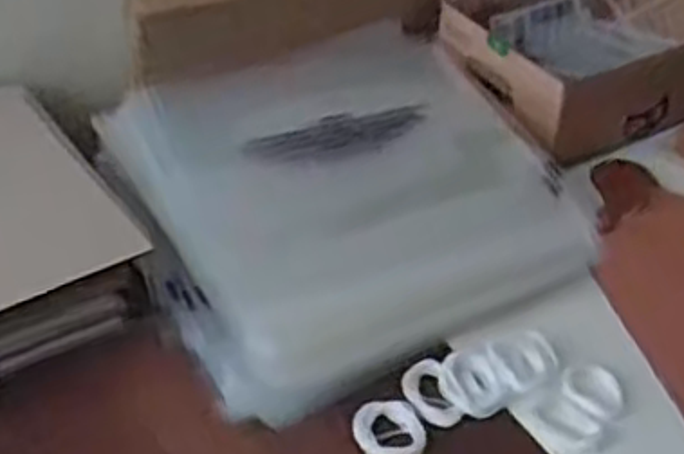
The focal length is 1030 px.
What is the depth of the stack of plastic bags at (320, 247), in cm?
59.7
